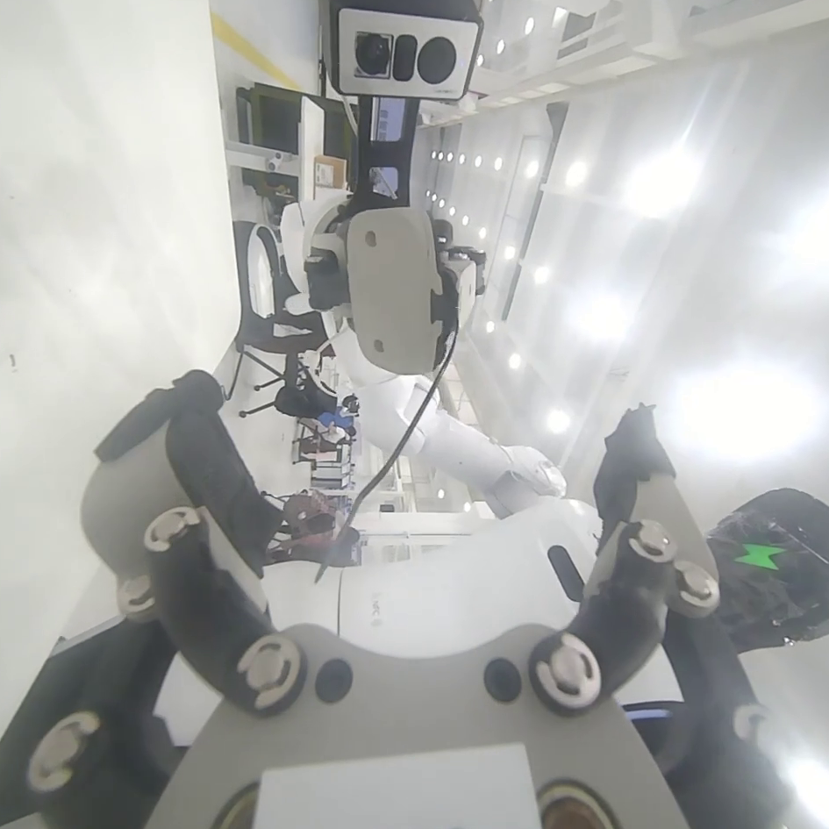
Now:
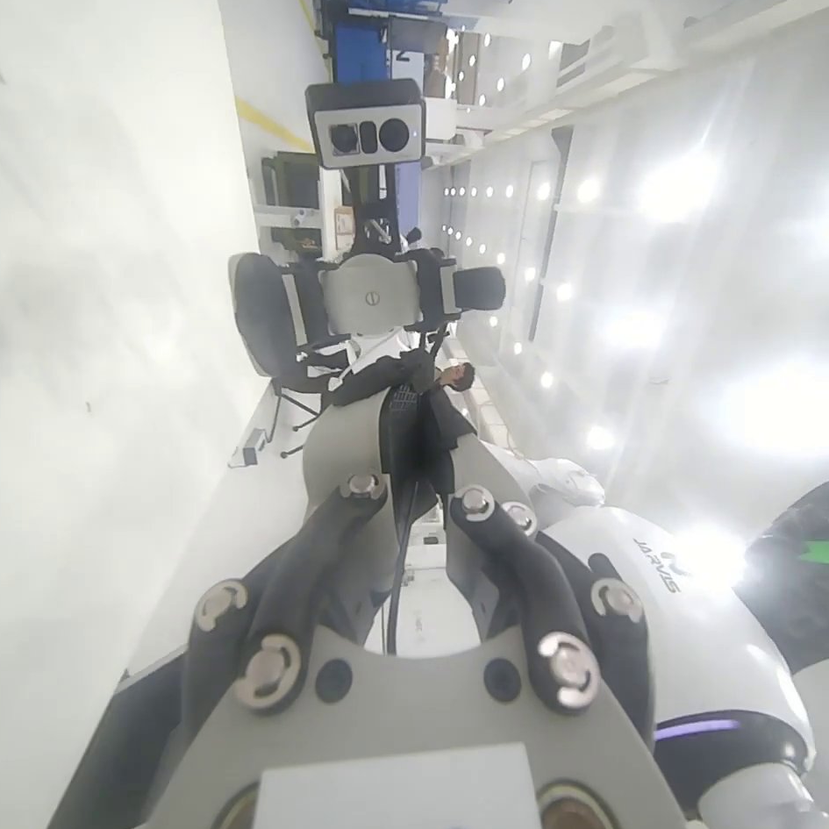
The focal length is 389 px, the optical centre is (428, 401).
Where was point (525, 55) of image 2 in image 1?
[529, 19]
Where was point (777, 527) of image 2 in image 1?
[722, 529]
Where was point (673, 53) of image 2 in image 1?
[676, 41]
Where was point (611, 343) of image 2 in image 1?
[580, 331]
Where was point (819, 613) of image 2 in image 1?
[749, 611]
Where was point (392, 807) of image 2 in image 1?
on the gripper
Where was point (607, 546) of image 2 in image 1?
[567, 539]
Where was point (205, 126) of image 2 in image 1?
[167, 35]
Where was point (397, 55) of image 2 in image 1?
out of view
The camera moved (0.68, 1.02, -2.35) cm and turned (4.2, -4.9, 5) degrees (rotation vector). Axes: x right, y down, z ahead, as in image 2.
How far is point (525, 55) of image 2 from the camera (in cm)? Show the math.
Match in image 1: (529, 19)
Lens distortion: small
Corrected for the turn = (529, 19) rotated by (-4.2, 4.9, -5) degrees = (526, 56)
Parallax in x = 526 − 525 = 1 px, too small to triangulate
Depth by eye ≈ 559.4 cm
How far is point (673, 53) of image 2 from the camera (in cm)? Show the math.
Match in image 1: (676, 41)
Lens distortion: small
Corrected for the turn = (676, 41) rotated by (-4.2, 4.9, -5) degrees = (675, 52)
Parallax in x = 675 − 673 = 2 px, too small to triangulate
Depth by eye ≈ 398.2 cm
